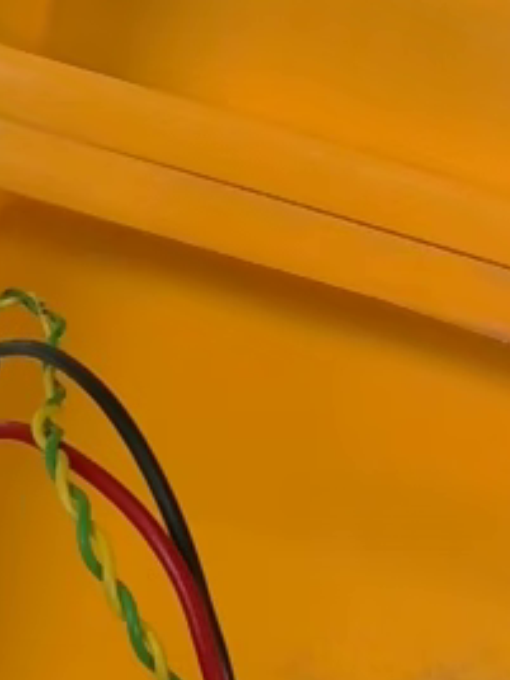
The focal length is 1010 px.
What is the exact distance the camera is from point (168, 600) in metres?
0.314

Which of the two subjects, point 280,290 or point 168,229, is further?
point 280,290

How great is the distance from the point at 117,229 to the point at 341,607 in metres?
0.137

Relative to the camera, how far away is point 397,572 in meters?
0.314

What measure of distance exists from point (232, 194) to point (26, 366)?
0.335 feet

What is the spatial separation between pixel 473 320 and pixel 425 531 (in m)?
0.097

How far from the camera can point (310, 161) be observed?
234 mm

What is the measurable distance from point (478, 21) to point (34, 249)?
0.467 ft

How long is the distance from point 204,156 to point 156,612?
0.153 m

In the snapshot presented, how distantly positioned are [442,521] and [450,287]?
0.334ft

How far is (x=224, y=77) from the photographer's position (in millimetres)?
293

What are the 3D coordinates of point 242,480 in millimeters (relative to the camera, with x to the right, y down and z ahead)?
(-4, 44, 309)

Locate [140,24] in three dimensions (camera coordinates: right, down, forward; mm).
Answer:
(-32, -87, 291)

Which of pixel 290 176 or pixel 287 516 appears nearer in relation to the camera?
pixel 290 176

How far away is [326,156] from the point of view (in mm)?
235

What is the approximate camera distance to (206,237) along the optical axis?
236mm

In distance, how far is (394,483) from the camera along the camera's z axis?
1.017 ft

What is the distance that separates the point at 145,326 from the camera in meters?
0.303

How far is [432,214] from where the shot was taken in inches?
9.30

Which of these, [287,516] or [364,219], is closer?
[364,219]

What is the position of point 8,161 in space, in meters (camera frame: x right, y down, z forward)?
(-0.056, -0.040, 0.232)
